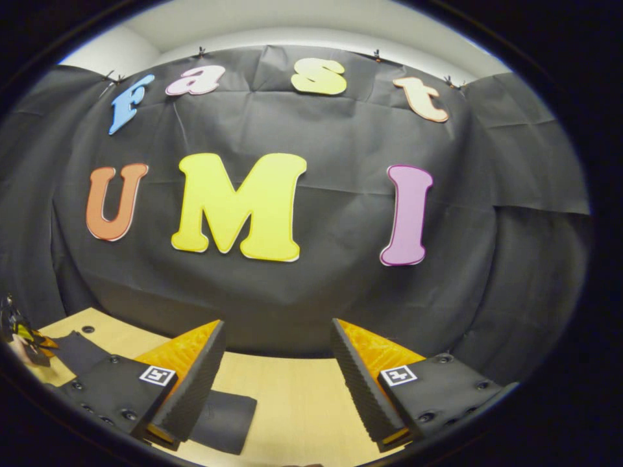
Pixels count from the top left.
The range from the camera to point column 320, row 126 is 552 mm.
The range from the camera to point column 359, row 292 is 553 mm.
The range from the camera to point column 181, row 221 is 488 mm.
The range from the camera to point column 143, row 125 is 472 mm.
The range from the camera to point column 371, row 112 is 580 mm.
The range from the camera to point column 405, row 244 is 543 mm.
